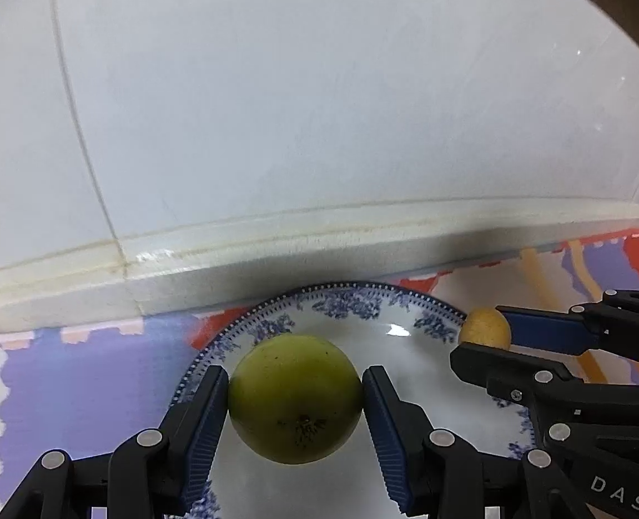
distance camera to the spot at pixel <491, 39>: 148 millimeters
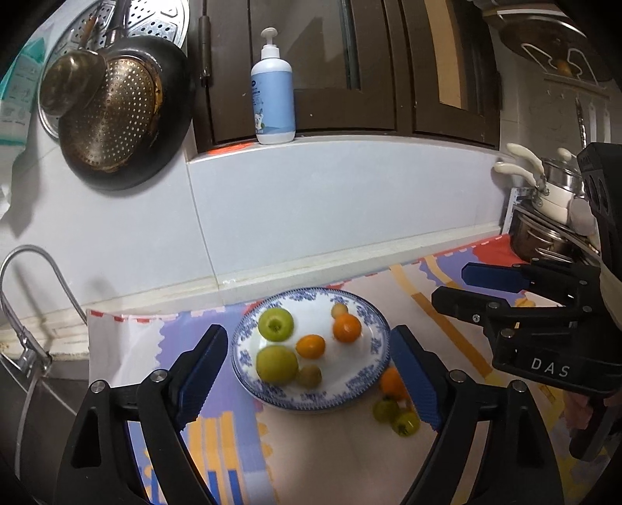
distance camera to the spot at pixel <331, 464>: 174 millimeters
